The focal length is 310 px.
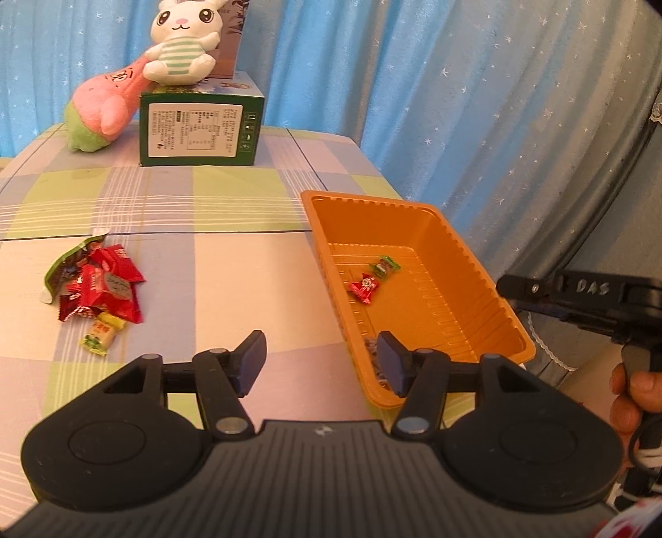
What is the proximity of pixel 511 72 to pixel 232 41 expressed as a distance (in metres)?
0.771

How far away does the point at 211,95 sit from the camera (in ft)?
1.349

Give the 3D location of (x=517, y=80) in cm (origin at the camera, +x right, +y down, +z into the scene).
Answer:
(59.0, -54.8, 67.8)

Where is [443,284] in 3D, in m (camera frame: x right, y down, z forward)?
(0.167, 0.032, 0.405)

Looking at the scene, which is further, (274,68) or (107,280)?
(274,68)

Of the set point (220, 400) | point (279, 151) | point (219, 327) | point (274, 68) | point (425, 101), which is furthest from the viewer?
point (425, 101)

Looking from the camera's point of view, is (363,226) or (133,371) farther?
(363,226)

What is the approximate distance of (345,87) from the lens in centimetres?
71.8

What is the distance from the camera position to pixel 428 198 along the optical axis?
0.977 metres

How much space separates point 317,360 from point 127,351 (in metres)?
0.184

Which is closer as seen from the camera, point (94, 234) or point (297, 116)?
point (94, 234)

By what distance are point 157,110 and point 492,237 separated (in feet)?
3.736

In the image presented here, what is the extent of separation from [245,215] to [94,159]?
32.7cm

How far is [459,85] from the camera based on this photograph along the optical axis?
0.685 metres

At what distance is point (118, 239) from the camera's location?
1.061ft

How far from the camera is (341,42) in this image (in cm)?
65.3

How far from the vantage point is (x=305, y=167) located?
0.570 metres

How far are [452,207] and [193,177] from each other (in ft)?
2.909

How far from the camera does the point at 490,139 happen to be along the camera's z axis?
32.72 inches

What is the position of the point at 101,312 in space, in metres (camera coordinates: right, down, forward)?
(-0.219, 0.050, 0.246)

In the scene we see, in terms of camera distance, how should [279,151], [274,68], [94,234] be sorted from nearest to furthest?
[94,234] < [279,151] < [274,68]

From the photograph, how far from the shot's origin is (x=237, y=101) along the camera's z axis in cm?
43.3

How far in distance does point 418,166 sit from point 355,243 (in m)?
0.559
